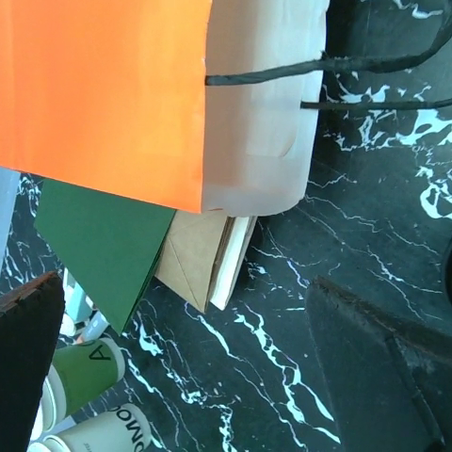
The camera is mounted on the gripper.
Input: Suppose the green cup leans over sideways onto the brown envelope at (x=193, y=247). Which side of the green cup should be propped, right or left, camera's view?
Output: right
Input: Viewed upside down, would the brown envelope look higher in the photo than the green cup?
Output: no
Input: If a robot misplaced the brown envelope onto the green cup's location, which direction in the image fixes it, right or left?
Output: right
